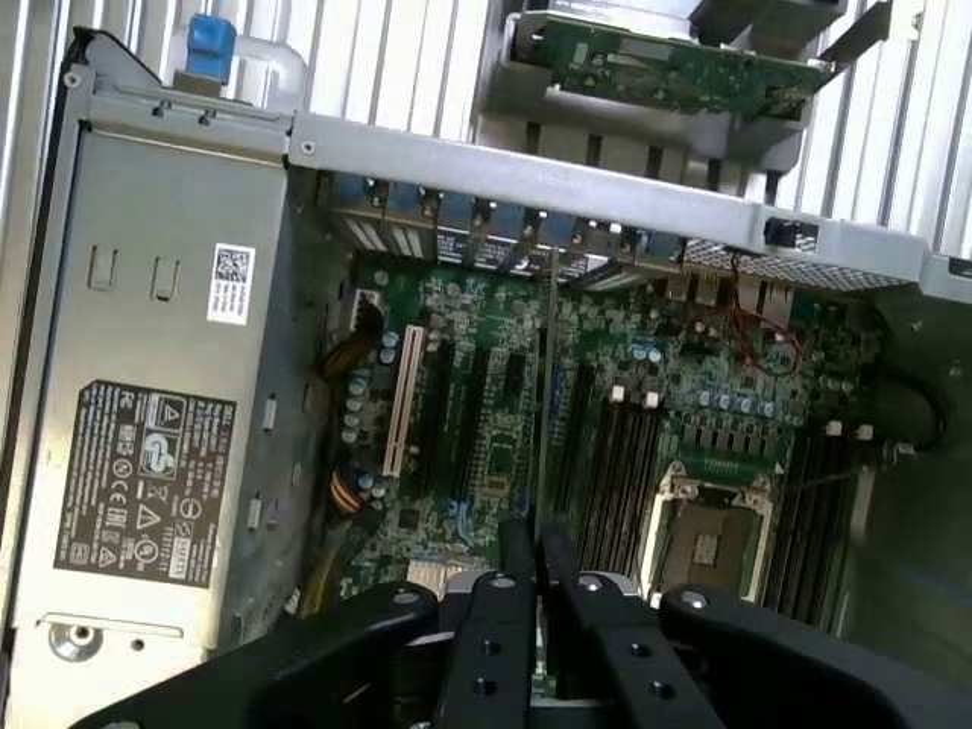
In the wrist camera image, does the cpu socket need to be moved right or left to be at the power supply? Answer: left
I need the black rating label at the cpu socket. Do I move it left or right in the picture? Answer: right
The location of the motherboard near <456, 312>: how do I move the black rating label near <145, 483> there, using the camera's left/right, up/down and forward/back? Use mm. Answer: right: 96, up: 72, forward: 156
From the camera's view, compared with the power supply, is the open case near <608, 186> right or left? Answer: right
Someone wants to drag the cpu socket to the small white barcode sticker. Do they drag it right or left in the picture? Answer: left
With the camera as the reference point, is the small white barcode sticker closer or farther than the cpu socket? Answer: closer
